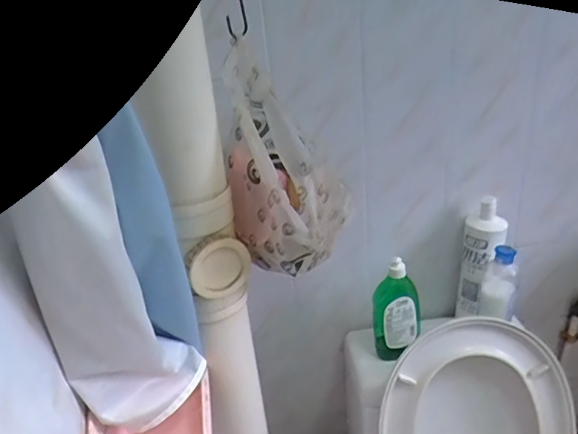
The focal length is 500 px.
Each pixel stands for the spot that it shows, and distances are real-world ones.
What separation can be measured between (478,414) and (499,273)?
0.250 metres

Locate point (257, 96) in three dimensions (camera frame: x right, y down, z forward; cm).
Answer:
(-4.6, -17.4, 73.0)

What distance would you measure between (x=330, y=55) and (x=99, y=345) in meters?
0.543

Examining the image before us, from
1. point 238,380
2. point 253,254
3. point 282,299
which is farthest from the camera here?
point 282,299

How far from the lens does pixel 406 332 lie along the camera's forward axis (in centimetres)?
93.9

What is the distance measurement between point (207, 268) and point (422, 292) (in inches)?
21.50

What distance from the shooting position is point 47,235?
46.9 centimetres

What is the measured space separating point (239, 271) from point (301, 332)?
500 mm

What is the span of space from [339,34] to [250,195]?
0.288 metres

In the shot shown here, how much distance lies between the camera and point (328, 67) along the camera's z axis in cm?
81.4

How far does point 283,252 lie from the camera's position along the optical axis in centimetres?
67.4

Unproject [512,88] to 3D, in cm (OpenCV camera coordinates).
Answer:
(34.0, -19.5, 76.5)

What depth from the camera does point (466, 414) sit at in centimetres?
88.1

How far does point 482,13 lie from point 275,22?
30.5cm

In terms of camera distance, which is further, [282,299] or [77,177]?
[282,299]

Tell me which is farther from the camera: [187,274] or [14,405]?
[187,274]

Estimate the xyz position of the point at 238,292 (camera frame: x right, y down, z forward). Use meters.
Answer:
(-0.077, 0.116, 0.772)

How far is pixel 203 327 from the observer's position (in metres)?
0.743

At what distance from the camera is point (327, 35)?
2.554 feet

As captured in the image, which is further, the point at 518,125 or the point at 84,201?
the point at 518,125

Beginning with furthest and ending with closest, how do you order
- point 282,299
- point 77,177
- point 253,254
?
1. point 282,299
2. point 253,254
3. point 77,177

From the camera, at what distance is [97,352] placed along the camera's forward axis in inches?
22.36

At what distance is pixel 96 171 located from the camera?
441 mm
